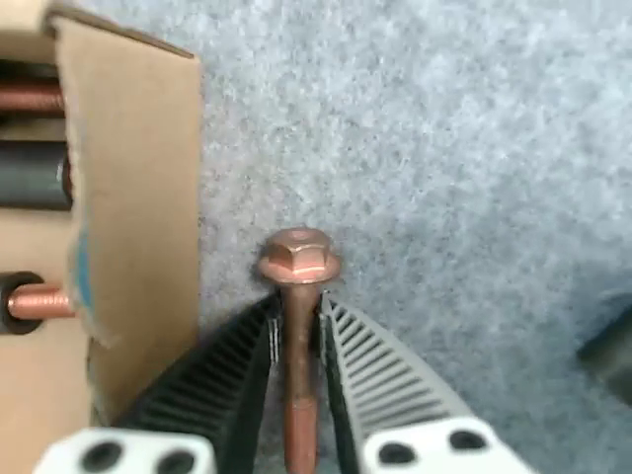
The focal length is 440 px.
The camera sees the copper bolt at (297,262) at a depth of 10.7 centimetres.
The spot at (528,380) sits 12.0 centimetres from the camera.
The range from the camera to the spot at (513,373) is 12.0 centimetres.
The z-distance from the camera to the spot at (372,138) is 11.0 centimetres.
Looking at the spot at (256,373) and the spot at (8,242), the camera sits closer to the spot at (256,373).
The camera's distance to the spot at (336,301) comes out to 11.8 centimetres.
